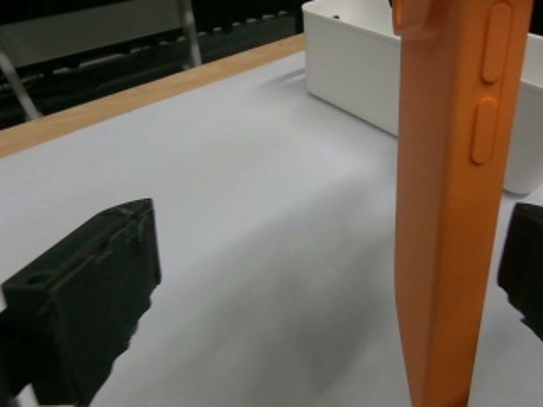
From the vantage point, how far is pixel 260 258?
0.262m

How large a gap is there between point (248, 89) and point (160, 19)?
1.453 m

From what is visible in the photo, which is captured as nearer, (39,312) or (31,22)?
(39,312)

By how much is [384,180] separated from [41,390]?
11.51 inches

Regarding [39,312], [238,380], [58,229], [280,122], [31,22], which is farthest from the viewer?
[31,22]

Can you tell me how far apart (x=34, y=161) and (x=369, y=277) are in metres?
0.321

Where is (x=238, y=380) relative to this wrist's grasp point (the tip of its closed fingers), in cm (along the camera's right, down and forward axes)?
(-3.5, 8.9, 8.9)

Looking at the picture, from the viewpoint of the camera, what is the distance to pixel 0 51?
1384 mm

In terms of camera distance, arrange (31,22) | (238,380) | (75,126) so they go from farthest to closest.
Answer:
(31,22)
(75,126)
(238,380)

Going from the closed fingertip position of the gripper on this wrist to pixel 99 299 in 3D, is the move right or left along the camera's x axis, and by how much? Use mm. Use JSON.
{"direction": "left", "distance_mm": 49}

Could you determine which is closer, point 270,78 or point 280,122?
point 280,122

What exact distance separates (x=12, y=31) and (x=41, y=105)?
0.388m

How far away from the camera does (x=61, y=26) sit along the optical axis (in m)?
1.457

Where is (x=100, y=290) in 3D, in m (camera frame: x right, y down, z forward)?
(-0.032, 0.016, 0.071)

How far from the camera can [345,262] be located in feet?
0.838

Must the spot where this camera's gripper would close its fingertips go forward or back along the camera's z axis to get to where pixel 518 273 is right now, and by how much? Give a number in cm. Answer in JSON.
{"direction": "back", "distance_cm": 2.8}

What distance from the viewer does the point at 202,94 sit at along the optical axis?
0.445m

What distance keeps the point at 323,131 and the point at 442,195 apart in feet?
1.043

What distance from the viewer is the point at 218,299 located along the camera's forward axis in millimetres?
239

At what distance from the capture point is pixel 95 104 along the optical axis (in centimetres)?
47.9

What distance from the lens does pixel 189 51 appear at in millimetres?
1796

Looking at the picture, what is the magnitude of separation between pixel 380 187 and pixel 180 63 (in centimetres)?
193.4

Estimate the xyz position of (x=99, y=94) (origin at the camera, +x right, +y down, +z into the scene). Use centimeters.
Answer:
(-80.4, -51.3, 177.7)

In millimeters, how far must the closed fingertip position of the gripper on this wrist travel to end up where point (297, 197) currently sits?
194

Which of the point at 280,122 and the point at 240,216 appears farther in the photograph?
the point at 280,122

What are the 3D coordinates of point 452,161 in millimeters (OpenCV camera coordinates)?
(32, -7, 64)

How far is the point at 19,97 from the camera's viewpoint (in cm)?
147.3
